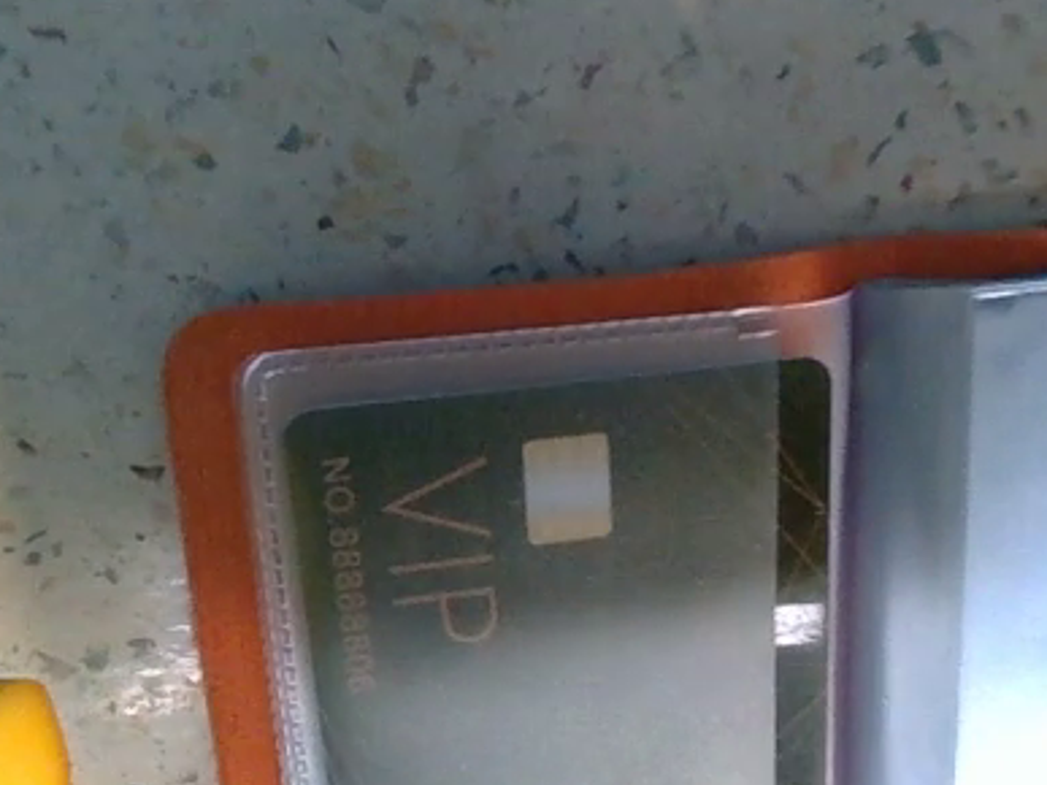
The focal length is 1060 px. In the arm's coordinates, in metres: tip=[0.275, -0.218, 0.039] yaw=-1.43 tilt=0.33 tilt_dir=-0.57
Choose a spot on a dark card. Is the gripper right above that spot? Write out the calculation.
Dark card: pixel (566, 767)
Spot straight below the gripper: (541, 645)
Gap right in the image ≈ 0.003 m
Gap up in the image ≈ -0.016 m
Image right, in the arm's axes = (cos(yaw), sin(yaw)) = (cos(-1.43), sin(-1.43)) = (0.140, -0.990)
Image up, in the arm's axes = (-sin(yaw), cos(yaw)) = (0.990, 0.140)
Move = gap right × image right + gap up × image up = 0.003 × (0.140, -0.990) + (-0.016) × (0.990, 0.140) = (-0.015, -0.005) m
Target = tip + move = (0.275, -0.218) + (-0.015, -0.005) = (0.260, -0.223) m
Length of the move = √((-0.015)² + (-0.005)²) = 0.016 m
Lined up (within 0.02 m)? 0.016 < 0.02, so yes
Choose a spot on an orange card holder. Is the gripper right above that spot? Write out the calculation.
Orange card holder: pixel (201, 523)
Spot straight below the gripper: (541, 645)
Gap right in the image ≈ -0.034 m
Gap up in the image ≈ 0.014 m
Image right, in the arm's axes = (cos(yaw), sin(yaw)) = (cos(-1.43), sin(-1.43)) = (0.140, -0.990)
Image up, in the arm's axes = (-sin(yaw), cos(yaw)) = (0.990, 0.140)
Move = gap right × image right + gap up × image up = -0.034 × (0.140, -0.990) + 0.014 × (0.990, 0.140) = (0.009, 0.036) m
Target = tip + move = (0.275, -0.218) + (0.009, 0.036) = (0.284, -0.182) m
Length of the move = √(0.009² + 0.036²) = 0.037 m
Lined up (within 0.02 m)? 0.037 ≥ 0.02, so no
